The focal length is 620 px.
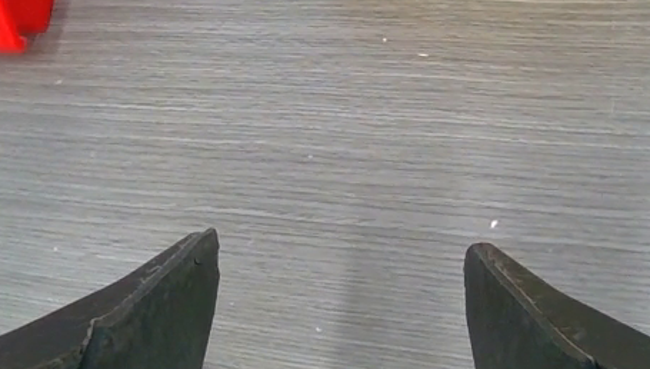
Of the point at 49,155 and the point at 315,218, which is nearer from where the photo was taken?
the point at 315,218

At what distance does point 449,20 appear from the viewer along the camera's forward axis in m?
0.31

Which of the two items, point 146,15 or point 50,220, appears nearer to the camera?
point 50,220

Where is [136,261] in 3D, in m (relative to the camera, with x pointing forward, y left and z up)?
(0.310, 0.093, -0.038)

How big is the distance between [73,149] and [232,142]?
91 millimetres

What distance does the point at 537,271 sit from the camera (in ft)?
0.86

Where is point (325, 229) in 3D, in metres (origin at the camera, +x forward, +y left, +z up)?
(0.291, 0.000, -0.021)

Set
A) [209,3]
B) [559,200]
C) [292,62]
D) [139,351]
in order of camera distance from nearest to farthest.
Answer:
[139,351] → [559,200] → [292,62] → [209,3]

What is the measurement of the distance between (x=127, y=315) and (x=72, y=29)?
1.017 feet

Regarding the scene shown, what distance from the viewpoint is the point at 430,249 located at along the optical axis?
0.28 metres

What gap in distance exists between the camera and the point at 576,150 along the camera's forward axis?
273mm

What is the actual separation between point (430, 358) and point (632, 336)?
0.18 metres

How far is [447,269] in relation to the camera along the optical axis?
0.892ft

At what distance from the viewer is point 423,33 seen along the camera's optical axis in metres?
0.31

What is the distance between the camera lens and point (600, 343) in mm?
83

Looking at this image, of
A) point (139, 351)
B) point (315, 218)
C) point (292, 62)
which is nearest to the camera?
point (139, 351)

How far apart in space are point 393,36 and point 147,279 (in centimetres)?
22.7

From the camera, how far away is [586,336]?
0.282ft

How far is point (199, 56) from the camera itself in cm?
33.6

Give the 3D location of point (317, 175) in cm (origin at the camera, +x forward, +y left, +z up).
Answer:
(29.9, 0.3, 0.5)

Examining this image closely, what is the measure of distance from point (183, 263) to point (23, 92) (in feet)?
0.92

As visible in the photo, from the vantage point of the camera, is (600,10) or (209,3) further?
(209,3)

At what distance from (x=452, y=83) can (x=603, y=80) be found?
0.07 metres
